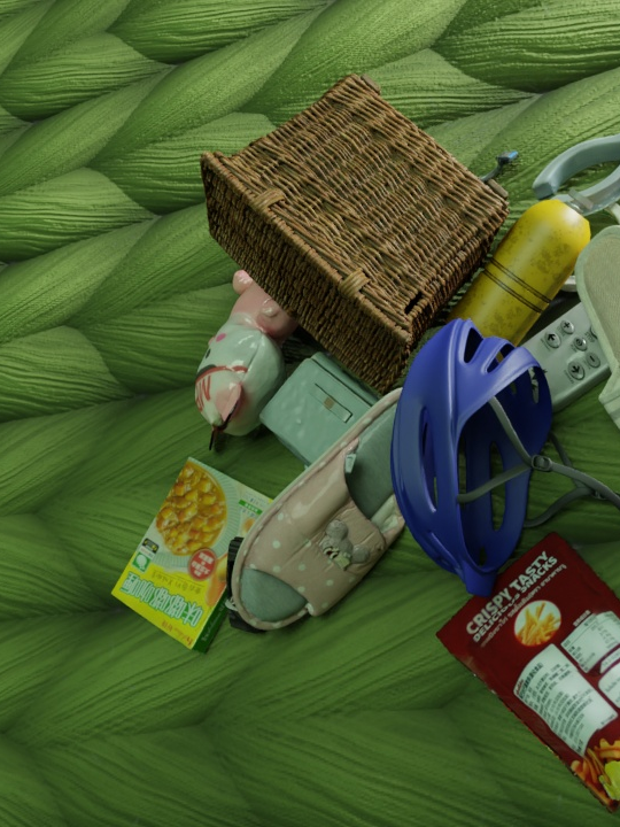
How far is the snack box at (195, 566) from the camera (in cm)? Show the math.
Opposite edges: (235, 480), (155, 627)
Actual size parallel to the image plane: about 17.2 cm
Size in pixels = sqrt((235 - 155)^2 + (627 - 480)^2) = 167 px
Focal length: about 1050 px
Depth = focal length * actual size / size in pixels = 1050 * 17.2 / 167 = 108.1 cm
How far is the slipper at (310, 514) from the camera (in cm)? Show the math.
Opposite edges: (399, 390), (237, 625)
Actual size parallel to the image plane: about 26.2 cm
Size in pixels = sqrt((399 - 237)^2 + (625 - 390)^2) = 285 px
Depth = focal length * actual size / size in pixels = 1050 * 26.2 / 285 = 96.5 cm
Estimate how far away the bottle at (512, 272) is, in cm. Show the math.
Opposite edges: (573, 206), (481, 334)
Actual size parallel to the image plane: about 14.5 cm
Size in pixels = sqrt((573 - 481)^2 + (334 - 206)^2) = 158 px
Depth = focal length * actual size / size in pixels = 1050 * 14.5 / 158 = 96.4 cm
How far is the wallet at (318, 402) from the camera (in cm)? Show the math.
Opposite edges: (347, 373), (282, 443)
Actual size parallel to the image plane: about 9.5 cm
Size in pixels = sqrt((347 - 282)^2 + (443 - 373)^2) = 96 px
Depth = focal length * actual size / size in pixels = 1050 * 9.5 / 96 = 103.9 cm
